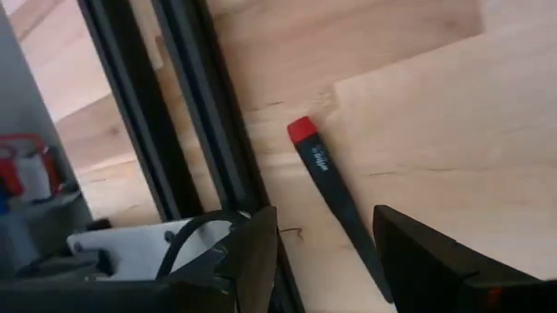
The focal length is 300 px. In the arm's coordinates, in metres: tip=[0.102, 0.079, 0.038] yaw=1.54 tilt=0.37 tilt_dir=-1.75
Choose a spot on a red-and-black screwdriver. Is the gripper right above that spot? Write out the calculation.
Red-and-black screwdriver: at (334, 202)
Going straight down, the gripper lands at: (352, 179)
Gap right in the picture ≈ -0.008 m
Gap up in the picture ≈ -0.011 m
Picture right, in the arm's axes = (cos(yaw), sin(yaw)) = (cos(1.54), sin(1.54)) = (0.031, 1.000)
Picture up, in the arm's axes = (-sin(yaw), cos(yaw)) = (-1.000, 0.031)
Move = gap right · picture right + gap up · picture up = -0.008 · (0.031, 1.000) + (-0.011) · (-1.000, 0.031) = (0.011, -0.008) m
Goal = tip + move = (0.102, 0.079) + (0.011, -0.008) = (0.113, 0.071) m
Distance to move = √(0.011² + (-0.008)²) = 0.014 m
Lined up (within 0.02 m)? 0.014 < 0.02, so yes
